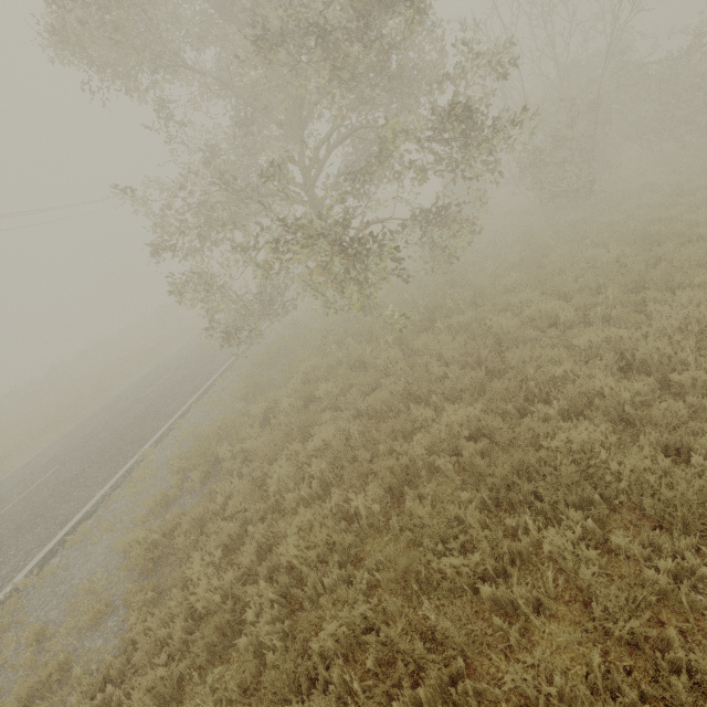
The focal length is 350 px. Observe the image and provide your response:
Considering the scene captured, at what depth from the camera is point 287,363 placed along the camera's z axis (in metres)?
12.0

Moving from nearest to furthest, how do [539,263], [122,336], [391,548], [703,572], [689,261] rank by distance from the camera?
1. [703,572]
2. [391,548]
3. [689,261]
4. [539,263]
5. [122,336]

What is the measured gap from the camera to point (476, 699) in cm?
311

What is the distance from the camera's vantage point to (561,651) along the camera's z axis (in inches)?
124

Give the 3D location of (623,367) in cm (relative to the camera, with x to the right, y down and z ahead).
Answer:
(464, 24, 607)

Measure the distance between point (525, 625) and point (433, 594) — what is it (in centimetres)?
91

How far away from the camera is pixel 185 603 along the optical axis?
4.82m

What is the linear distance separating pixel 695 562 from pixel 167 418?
1236cm

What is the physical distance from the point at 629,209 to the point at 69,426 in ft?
79.2

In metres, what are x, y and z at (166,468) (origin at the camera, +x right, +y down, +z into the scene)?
(-4.68, 2.88, 8.83)

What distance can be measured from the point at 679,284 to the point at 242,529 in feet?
31.3

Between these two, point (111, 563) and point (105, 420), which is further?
point (105, 420)

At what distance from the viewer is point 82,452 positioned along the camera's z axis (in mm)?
11445

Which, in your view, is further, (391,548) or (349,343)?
(349,343)

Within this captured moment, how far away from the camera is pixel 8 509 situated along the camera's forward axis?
9.63m

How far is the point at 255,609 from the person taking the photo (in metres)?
4.47

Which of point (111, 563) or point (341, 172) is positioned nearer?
point (111, 563)

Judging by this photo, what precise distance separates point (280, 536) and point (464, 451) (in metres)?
2.97

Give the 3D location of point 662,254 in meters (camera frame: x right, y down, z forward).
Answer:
(7.47, -2.39, 8.55)

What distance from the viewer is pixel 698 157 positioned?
46.2 feet

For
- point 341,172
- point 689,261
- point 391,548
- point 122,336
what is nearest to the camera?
point 391,548

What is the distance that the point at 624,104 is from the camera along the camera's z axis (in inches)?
645

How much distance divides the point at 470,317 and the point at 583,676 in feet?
23.3
